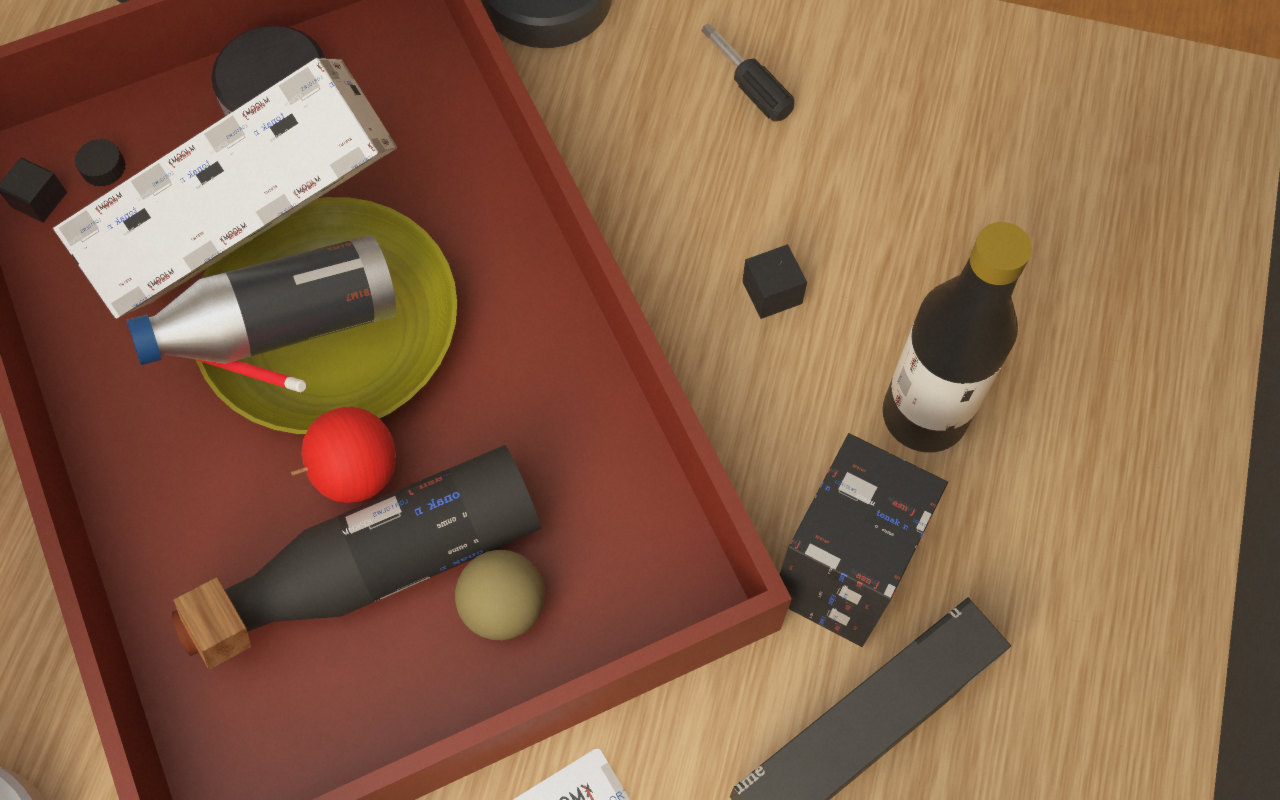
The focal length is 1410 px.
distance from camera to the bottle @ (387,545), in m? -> 0.875 meters.
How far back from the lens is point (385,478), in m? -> 0.898 meters.
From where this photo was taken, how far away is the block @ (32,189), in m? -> 1.012 meters.
